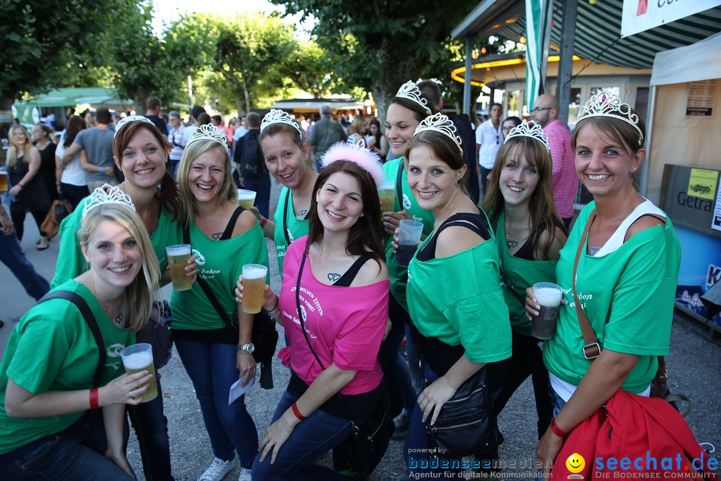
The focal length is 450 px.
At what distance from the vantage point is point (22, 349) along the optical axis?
68.2 inches

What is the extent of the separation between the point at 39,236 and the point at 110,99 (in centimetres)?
2722

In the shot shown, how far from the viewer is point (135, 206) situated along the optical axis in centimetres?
253

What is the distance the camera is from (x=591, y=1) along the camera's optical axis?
20.6 feet

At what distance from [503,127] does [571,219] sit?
3834 mm

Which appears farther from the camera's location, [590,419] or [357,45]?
[357,45]

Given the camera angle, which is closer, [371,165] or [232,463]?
[371,165]

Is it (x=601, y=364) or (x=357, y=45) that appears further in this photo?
(x=357, y=45)

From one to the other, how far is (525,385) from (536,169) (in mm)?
2269

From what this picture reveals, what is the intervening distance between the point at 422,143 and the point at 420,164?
0.11 metres

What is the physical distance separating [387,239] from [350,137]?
280 inches

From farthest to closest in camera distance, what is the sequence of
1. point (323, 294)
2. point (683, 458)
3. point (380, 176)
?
1. point (380, 176)
2. point (323, 294)
3. point (683, 458)

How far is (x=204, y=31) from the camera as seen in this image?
74.1 ft

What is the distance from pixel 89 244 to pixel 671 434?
2473 millimetres

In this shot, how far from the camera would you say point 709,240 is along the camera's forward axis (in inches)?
190

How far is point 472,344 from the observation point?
1851 millimetres

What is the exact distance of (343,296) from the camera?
2.11m

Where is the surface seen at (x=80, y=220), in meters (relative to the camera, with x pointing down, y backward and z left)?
(-0.10, -2.20, 1.36)

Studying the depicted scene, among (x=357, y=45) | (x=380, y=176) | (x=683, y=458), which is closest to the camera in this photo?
(x=683, y=458)

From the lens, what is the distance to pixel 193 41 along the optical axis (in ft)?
70.9

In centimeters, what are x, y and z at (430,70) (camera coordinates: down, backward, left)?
(-591, -1573, -245)

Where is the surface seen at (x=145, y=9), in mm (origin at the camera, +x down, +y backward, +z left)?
(-10254, -20047, 9544)

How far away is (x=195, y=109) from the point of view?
420 inches
